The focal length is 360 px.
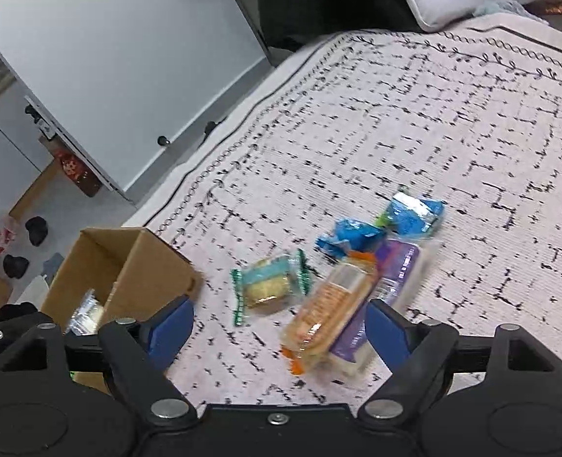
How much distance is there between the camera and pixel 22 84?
3.309 ft

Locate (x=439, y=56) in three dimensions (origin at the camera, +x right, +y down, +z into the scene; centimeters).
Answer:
(21.2, -22.7, 41.6)

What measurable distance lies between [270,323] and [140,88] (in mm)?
1288

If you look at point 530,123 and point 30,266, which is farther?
point 30,266

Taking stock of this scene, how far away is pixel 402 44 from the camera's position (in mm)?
456

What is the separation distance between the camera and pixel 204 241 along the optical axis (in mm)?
442

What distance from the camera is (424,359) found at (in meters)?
0.075

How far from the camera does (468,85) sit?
0.379 m

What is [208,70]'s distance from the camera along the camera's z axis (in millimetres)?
1463

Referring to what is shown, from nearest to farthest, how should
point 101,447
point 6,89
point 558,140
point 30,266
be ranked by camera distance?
point 101,447 → point 558,140 → point 30,266 → point 6,89

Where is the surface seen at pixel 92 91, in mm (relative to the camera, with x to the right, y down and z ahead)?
(-715, -511, 1177)

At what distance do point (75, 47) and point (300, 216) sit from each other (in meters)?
1.211

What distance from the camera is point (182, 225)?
18.81 inches

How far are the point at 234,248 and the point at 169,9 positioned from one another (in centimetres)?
129.1

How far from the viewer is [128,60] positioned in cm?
121.9

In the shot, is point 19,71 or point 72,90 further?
point 72,90

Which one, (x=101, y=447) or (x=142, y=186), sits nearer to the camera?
(x=101, y=447)

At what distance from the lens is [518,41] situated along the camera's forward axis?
350mm

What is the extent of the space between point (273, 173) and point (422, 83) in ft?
0.742

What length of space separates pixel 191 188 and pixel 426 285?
0.345m

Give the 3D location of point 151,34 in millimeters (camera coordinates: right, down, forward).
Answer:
(-514, -763, 1232)

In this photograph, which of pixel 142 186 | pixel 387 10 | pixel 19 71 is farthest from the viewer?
pixel 142 186

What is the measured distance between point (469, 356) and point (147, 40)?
1.501 metres
